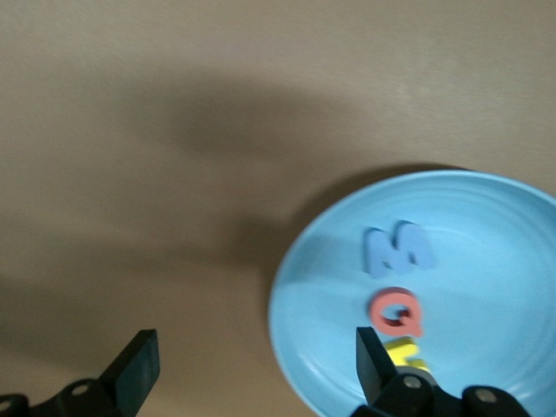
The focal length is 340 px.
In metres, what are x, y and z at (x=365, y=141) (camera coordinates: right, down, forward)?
(0.051, -0.041, 0.200)

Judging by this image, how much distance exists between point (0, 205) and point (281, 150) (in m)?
0.212

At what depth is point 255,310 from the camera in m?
0.243

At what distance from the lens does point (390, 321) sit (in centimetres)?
22.3

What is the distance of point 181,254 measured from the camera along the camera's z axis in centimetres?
23.7

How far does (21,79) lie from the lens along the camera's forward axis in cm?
21.5

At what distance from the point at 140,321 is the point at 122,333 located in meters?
0.020

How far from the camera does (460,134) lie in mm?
192

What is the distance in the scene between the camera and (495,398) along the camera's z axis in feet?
0.304

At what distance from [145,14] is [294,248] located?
16.3 centimetres

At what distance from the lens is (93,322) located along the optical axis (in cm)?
26.5

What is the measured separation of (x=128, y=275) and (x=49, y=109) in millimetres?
125

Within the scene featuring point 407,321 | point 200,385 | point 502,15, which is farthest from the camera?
point 200,385

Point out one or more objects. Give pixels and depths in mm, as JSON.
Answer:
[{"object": "yellow letter", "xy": [405, 354], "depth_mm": 225}]

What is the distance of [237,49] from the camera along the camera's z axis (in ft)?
0.636

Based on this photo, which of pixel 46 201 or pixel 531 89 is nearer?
pixel 531 89

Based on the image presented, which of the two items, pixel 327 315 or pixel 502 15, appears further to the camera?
pixel 327 315

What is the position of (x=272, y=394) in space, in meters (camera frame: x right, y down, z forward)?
(-0.006, 0.146, 0.263)
